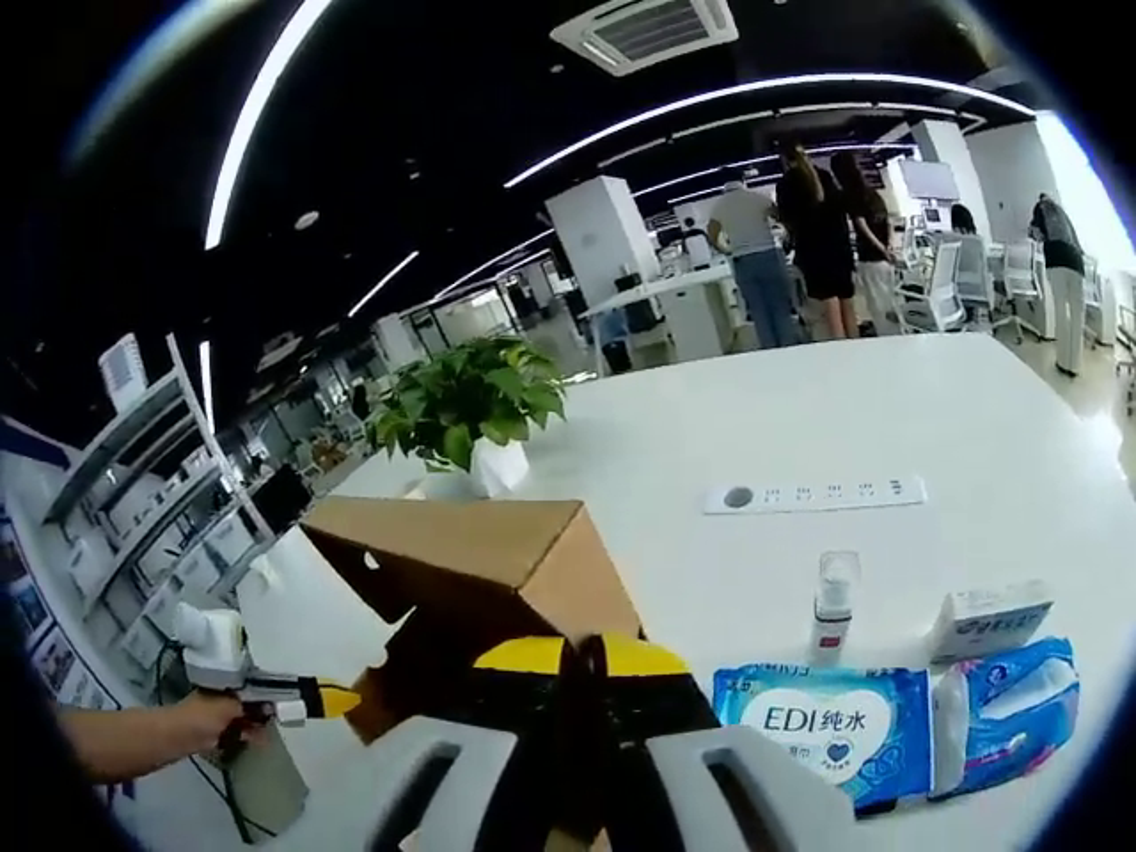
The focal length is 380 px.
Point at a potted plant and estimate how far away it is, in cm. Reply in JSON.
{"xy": [458, 412], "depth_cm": 60.3}
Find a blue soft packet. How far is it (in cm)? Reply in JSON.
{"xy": [822, 728], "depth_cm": 15.9}
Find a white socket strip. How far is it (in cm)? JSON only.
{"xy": [870, 492], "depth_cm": 35.0}
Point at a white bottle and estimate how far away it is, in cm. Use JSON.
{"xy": [838, 567], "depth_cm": 18.3}
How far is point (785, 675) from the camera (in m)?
0.209
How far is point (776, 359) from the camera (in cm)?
78.7
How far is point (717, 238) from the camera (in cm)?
224.8
